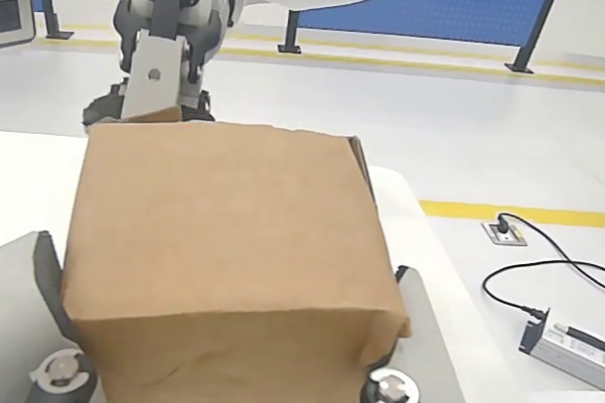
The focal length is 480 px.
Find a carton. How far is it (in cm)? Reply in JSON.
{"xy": [221, 216], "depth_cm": 11.8}
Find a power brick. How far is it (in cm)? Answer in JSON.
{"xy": [584, 347], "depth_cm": 115.0}
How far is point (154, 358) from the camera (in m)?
0.106
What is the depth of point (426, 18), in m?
2.814
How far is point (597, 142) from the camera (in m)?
2.209
